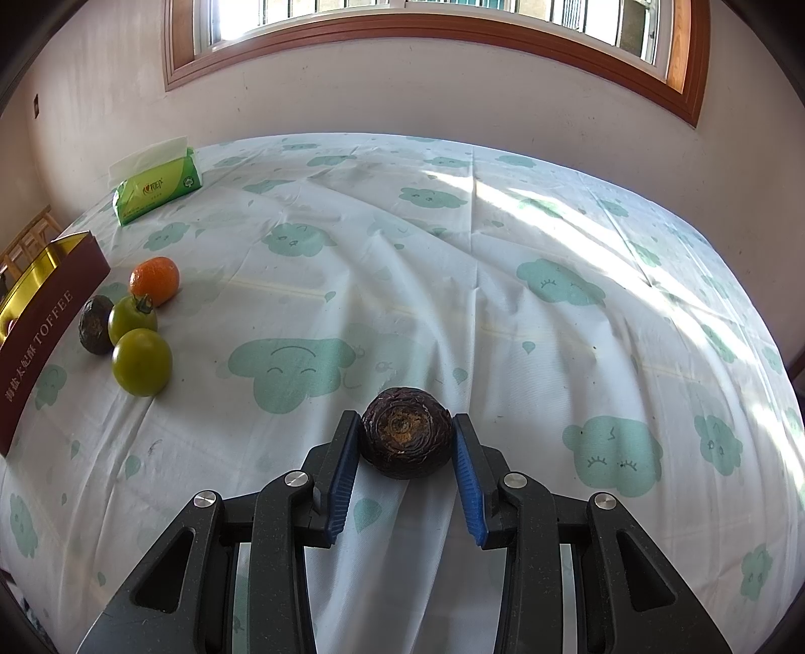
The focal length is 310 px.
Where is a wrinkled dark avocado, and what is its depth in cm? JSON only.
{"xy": [406, 441], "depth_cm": 10.4}
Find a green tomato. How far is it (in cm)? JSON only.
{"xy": [141, 357], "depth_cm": 11.0}
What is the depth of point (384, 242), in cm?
21.6
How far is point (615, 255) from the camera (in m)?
0.238
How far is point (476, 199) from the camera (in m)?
0.280
